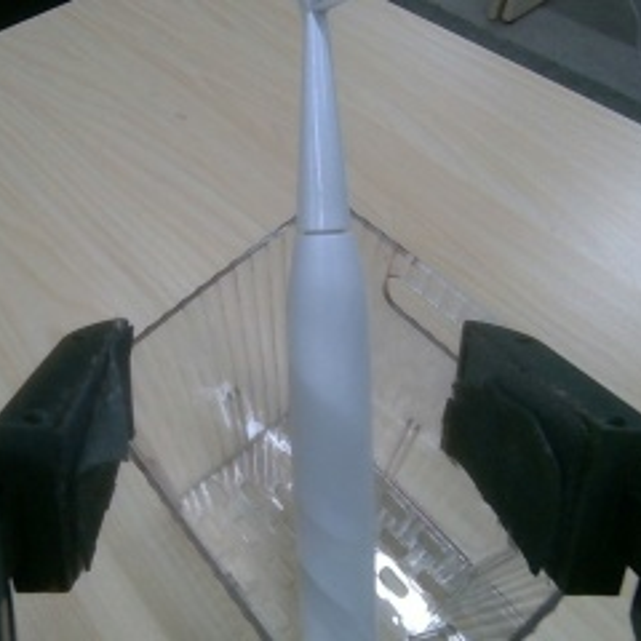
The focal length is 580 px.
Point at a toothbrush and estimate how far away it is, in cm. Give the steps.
Pixel: (329, 340)
Opposite edges: (289, 322), (367, 318)
Span in pixels = sqrt((367 - 289)^2 + (322 - 318)^2) = 78 px
True span: about 2.2 cm
Depth = focal length * true span / span in pixels = 580 * 2.2 / 78 = 16.4 cm
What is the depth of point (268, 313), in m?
0.194
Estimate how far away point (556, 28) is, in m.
1.478
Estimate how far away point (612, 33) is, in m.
1.454
